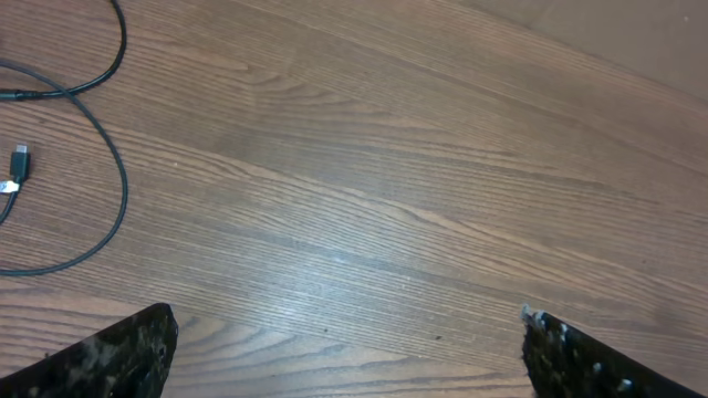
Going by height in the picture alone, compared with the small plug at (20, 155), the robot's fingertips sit lower.
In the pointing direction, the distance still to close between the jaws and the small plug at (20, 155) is 0.230 meters.
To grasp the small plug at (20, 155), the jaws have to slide left.
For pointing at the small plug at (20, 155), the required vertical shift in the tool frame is down.
